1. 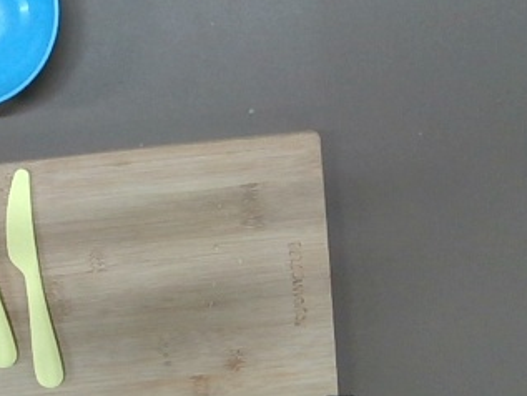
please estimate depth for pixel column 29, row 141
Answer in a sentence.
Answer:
The estimated depth of pixel column 29, row 141 from the camera is 476 mm.
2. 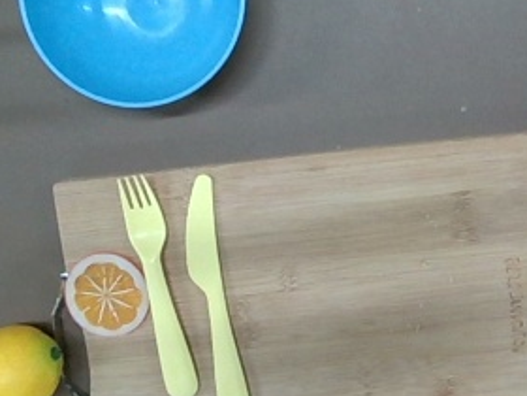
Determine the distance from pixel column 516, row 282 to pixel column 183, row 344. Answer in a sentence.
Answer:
The real-world distance between pixel column 516, row 282 and pixel column 183, row 344 is approximately 232 mm.
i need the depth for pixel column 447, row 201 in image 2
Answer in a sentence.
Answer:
The z-distance from the camera to pixel column 447, row 201 in image 2 is 479 mm.
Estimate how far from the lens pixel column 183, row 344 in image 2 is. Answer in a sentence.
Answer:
The distance from the camera to pixel column 183, row 344 in image 2 comes out to 515 mm.
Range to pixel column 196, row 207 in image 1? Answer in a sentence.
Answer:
Looking through the camera, pixel column 196, row 207 in image 1 is about 492 mm away.
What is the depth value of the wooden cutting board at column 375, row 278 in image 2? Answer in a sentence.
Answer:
The distance from the camera to the wooden cutting board at column 375, row 278 in image 2 is 494 mm.
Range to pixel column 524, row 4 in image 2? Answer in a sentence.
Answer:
In camera coordinates, pixel column 524, row 4 in image 2 has a depth of 465 mm.
